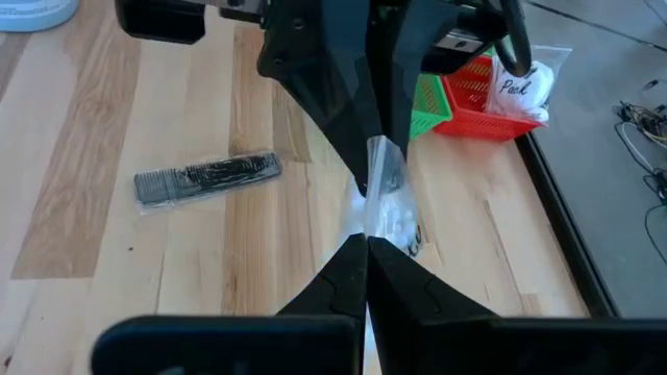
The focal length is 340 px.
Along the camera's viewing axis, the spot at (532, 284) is 38 cm out.
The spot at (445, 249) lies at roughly 36 cm from the camera.
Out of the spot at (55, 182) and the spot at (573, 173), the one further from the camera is the spot at (573, 173).
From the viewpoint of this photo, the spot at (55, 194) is 25 cm away.
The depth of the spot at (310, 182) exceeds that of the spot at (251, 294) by 7 cm.
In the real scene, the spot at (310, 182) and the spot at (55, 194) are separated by 20 cm, point to point.
